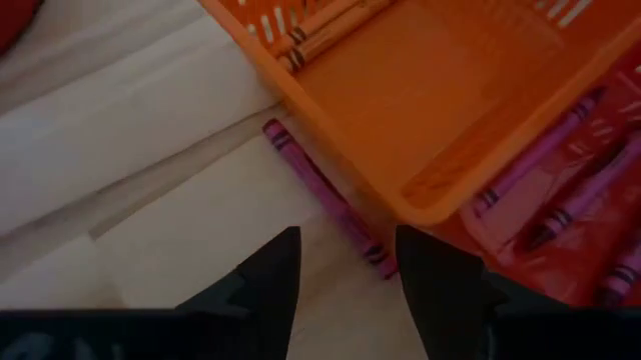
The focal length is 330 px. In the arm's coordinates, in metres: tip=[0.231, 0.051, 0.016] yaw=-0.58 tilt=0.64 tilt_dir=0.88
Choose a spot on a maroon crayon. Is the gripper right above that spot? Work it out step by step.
Maroon crayon: at (326, 200)
Spot straight below the gripper: (342, 246)
Error right in the picture ≈ -0.007 m
Error up in the picture ≈ 0.018 m
Picture right, in the arm's axes = (cos(yaw), sin(yaw)) = (cos(-0.58), sin(-0.58)) = (0.836, -0.548)
Picture up, in the arm's axes = (-sin(yaw), cos(yaw)) = (0.548, 0.836)
Move = error right × picture right + error up × picture up = -0.007 × (0.836, -0.548) + 0.018 × (0.548, 0.836) = (0.004, 0.019) m
Target = tip + move = (0.231, 0.051) + (0.004, 0.019) = (0.235, 0.070) m
Length of the move = √(0.004² + 0.019²) = 0.019 m
Lined up (within 0.02 m)? 0.019 < 0.02, so yes
